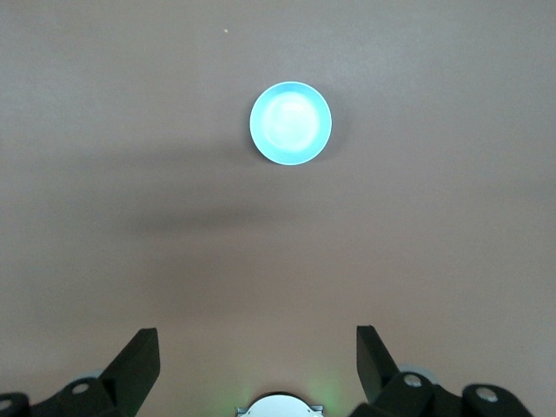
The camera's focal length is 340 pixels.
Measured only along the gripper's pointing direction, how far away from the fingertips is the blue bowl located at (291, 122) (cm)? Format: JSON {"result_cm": 38.0}
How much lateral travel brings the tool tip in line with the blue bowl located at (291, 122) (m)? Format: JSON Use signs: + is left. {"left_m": -0.032}
